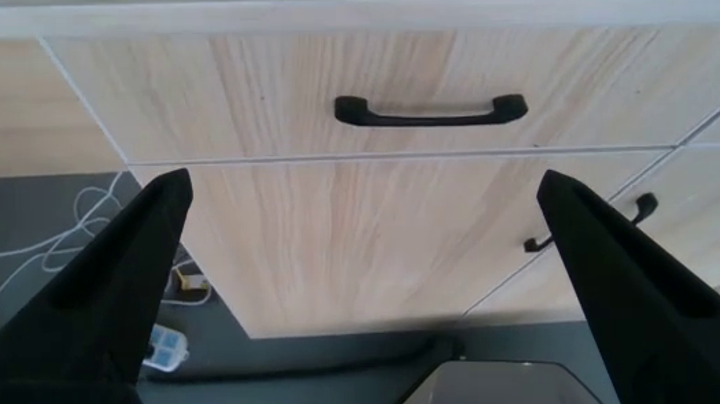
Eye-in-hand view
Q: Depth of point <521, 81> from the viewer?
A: 298 millimeters.
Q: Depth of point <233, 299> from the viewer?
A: 673 millimeters.
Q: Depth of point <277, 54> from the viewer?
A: 254 millimeters.
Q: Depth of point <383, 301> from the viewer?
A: 771 millimeters.
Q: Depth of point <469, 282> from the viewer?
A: 708 millimeters.
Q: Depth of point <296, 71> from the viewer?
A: 269 millimeters.
